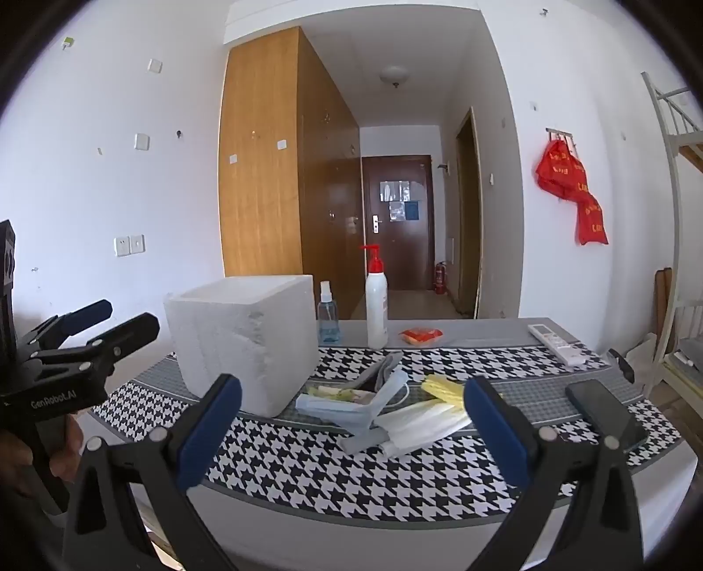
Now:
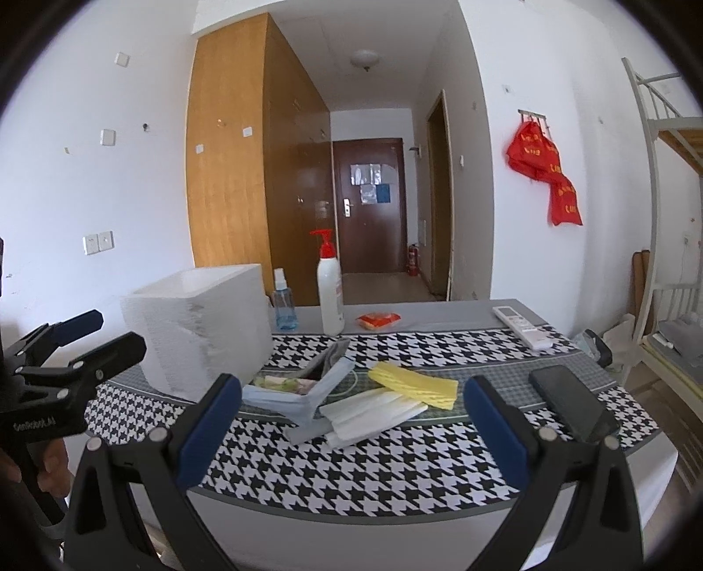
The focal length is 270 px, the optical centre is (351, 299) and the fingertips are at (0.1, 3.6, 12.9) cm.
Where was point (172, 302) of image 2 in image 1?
[229, 308]
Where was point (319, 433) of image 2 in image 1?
[374, 442]
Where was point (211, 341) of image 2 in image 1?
[267, 350]
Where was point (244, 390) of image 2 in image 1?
[300, 399]
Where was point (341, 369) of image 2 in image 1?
[397, 381]
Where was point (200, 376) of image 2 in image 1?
[253, 384]
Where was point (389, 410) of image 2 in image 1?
[441, 420]
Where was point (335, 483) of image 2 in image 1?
[393, 490]
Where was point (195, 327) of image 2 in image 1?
[254, 334]
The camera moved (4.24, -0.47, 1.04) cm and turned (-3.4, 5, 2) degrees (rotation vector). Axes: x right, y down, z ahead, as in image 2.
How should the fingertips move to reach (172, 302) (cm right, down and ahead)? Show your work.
Match in image 1: (229, 308)
Lens distortion: too large to triangulate
Depth: about 26.3 cm
Right of the camera: about -20.7 cm
Down from the camera: about 0.4 cm
From the fingertips = (right, down, depth) - fingertips = (-20.7, 0.4, 26.3) - (0.1, 3.6, 12.9) = (-20.8, -3.2, 13.4) cm
If I closed now, would that point be between the fingertips? no
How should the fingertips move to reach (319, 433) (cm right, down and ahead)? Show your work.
Match in image 1: (374, 442)
Lens distortion: too large to triangulate
Depth: about 27.0 cm
Right of the camera: about -3.6 cm
Down from the camera: about 14.8 cm
From the fingertips = (right, down, depth) - fingertips = (-3.6, 14.8, 27.0) - (0.1, 3.6, 12.9) = (-3.7, 11.2, 14.1) cm
If I closed now, would that point be between the fingertips? no
